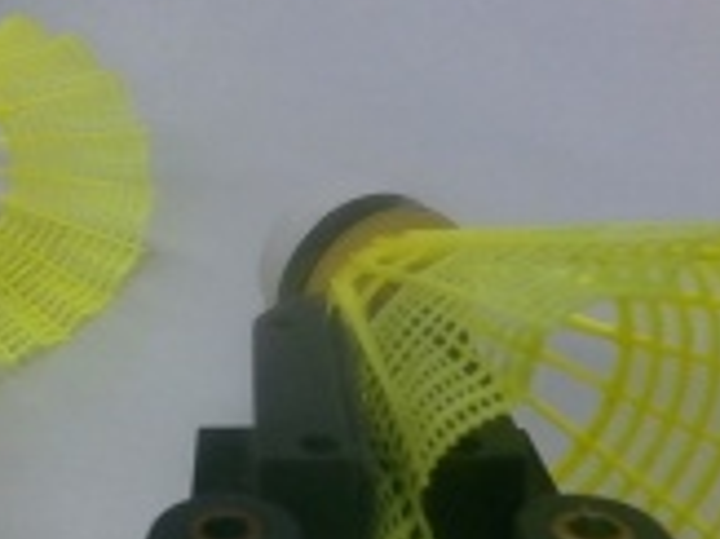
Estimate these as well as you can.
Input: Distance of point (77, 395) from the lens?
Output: ~18.2 cm
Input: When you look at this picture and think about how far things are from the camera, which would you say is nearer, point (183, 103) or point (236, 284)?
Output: point (236, 284)
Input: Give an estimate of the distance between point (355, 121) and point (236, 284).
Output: ~6.1 cm
